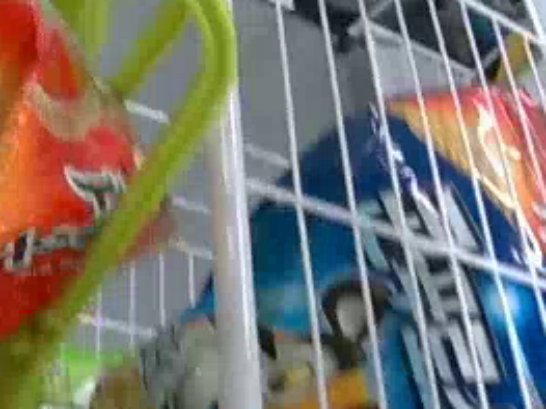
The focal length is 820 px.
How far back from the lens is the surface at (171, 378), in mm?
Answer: 450 millimeters
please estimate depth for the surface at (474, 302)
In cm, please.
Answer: 37.3 centimeters
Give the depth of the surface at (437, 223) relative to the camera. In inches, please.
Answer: 15.4 inches
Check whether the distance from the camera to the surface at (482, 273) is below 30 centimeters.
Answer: no
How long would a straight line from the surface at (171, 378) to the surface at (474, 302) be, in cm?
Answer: 17.5 centimeters
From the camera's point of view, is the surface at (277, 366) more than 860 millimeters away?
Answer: no
